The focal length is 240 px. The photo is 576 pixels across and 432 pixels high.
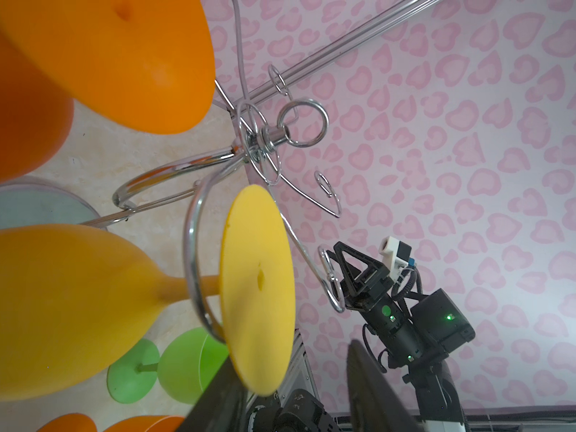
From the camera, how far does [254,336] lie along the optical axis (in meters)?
0.09

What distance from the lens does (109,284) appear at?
0.354 feet

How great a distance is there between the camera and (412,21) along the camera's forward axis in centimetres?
62.6

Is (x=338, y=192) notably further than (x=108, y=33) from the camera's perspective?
Yes

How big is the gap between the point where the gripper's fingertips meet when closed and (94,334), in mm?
86

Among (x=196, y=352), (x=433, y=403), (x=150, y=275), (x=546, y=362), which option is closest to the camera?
(x=150, y=275)

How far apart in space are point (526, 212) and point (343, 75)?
58.6cm

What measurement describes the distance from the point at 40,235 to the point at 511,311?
864mm

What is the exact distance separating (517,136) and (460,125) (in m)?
0.12

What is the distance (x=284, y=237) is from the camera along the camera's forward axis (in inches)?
5.16

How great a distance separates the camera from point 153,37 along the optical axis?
0.08 meters

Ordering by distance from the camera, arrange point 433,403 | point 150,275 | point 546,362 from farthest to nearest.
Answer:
point 546,362 → point 433,403 → point 150,275

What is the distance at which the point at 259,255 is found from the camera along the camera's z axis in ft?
0.33

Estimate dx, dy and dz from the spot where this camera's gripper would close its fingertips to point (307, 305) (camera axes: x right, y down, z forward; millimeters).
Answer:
(63, 228, 708)

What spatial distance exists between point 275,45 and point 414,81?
38.0 centimetres

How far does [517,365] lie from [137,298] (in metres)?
0.87

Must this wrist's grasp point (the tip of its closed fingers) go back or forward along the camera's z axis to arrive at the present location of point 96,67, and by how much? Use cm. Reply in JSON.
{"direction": "back", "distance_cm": 2.7}

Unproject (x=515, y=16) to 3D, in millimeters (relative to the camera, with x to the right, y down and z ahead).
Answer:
(536, -439, 547)

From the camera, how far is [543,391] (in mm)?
571

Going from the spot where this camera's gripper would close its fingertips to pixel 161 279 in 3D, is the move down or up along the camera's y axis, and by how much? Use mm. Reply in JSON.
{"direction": "up", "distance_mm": 23}

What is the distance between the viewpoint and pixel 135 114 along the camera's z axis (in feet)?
0.25

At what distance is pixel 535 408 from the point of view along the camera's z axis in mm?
578

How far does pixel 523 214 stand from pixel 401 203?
280 mm

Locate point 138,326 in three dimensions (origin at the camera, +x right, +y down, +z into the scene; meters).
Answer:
(-0.069, 0.048, 0.115)

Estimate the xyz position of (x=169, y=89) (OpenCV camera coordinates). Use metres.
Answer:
(-0.042, -0.042, 0.087)

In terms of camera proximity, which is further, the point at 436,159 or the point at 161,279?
the point at 436,159

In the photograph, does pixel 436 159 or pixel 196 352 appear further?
pixel 436 159
